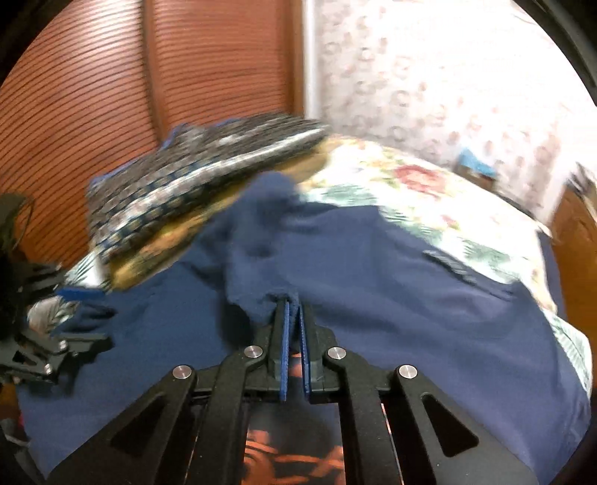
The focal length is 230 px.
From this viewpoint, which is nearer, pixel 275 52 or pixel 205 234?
pixel 205 234

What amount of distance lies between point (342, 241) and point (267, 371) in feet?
0.547

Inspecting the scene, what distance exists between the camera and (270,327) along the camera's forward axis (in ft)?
0.310

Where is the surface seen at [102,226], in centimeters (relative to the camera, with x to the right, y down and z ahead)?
(-15.9, -1.8, 14.5)

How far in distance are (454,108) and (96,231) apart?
78.81 inches

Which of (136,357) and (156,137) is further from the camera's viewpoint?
(156,137)

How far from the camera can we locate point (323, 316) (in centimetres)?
16.3

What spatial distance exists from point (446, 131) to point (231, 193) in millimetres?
1876

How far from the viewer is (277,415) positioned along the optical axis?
0.355 feet

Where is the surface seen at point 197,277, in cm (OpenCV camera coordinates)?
(-7.5, 2.3, 17.2)

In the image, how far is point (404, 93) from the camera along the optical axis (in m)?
1.348

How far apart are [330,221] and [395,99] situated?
184.0 cm

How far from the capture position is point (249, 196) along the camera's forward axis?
196 millimetres

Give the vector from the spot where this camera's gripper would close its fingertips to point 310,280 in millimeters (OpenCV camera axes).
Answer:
(14, -10, 53)

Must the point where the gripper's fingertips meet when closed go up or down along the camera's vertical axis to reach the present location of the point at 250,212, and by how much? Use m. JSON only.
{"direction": "up", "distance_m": 0.066}

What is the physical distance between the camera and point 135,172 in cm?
19.3

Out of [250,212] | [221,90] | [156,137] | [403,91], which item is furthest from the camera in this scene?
[403,91]

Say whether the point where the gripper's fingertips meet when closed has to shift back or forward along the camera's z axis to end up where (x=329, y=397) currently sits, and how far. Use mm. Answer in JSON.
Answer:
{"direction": "back", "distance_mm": 66}

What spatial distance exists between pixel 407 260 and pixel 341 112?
6.661 ft

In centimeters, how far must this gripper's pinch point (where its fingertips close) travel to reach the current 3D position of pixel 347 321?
5.2

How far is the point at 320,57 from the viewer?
60.00 inches

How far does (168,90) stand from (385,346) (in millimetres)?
897

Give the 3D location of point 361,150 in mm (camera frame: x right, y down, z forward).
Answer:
(366, -517, 1108)

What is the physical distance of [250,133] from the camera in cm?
26.2

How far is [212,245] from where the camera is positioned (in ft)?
0.589

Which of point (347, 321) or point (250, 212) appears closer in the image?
point (347, 321)

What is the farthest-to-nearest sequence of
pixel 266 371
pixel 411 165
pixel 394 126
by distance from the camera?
pixel 394 126
pixel 411 165
pixel 266 371
